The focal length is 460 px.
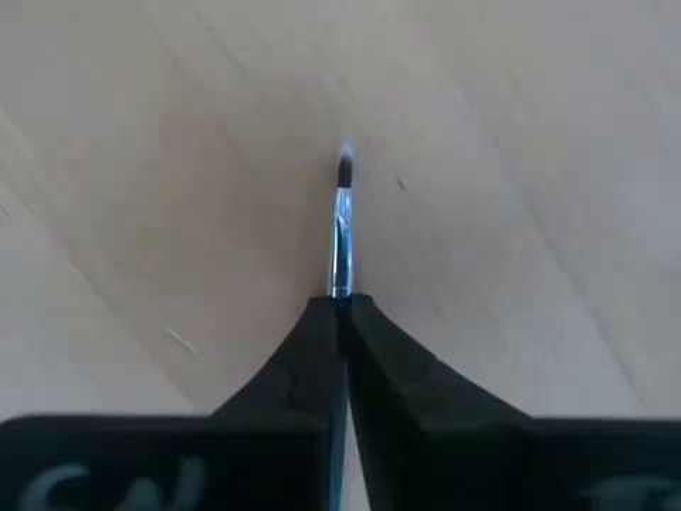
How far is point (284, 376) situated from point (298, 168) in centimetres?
4.9

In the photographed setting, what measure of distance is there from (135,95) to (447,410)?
0.273 feet

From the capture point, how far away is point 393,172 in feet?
0.341

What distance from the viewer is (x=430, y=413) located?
0.205 ft

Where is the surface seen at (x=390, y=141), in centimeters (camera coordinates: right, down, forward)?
(1.1, -2.5, 10.2)

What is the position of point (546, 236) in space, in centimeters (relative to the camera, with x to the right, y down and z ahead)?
(4.8, -0.5, 11.3)

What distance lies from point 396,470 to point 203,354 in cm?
5.7

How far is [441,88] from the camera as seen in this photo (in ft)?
0.330

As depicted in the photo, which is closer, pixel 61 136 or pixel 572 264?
pixel 61 136

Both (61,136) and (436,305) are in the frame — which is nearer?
(61,136)

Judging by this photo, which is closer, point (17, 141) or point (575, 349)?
point (17, 141)

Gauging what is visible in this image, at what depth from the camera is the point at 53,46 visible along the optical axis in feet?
0.285

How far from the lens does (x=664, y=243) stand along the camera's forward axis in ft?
0.387

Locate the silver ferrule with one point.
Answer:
(341, 263)

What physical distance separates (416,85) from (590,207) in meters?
0.050

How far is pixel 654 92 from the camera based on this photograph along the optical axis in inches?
4.23

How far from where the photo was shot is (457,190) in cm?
10.7

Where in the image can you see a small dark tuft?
[344,172]

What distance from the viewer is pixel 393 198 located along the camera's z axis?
0.345 ft
